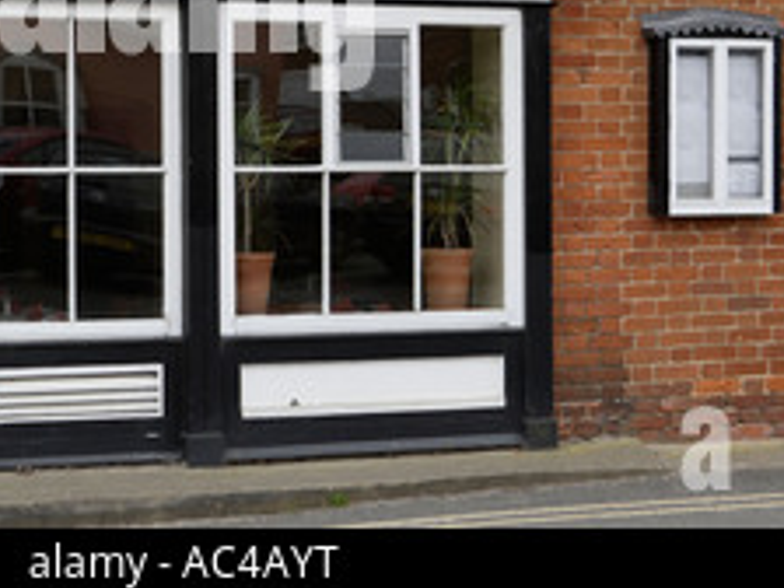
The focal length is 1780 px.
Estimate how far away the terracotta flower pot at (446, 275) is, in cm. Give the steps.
Endpoints: (446, 248), (446, 311)
Real span ≈ 32.9 cm
Apparent span = 311 - 248 = 63 px
Distance = focal length * real span / apparent span = 1780 * 32.9 / 63 = 929.6 cm
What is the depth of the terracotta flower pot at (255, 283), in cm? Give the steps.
Endpoints: (255, 251), (254, 315)
Real span ≈ 32.3 cm
Apparent span = sqrt((255 - 254)^2 + (315 - 251)^2) = 64 px
Distance = focal length * real span / apparent span = 1780 * 32.3 / 64 = 898.3 cm
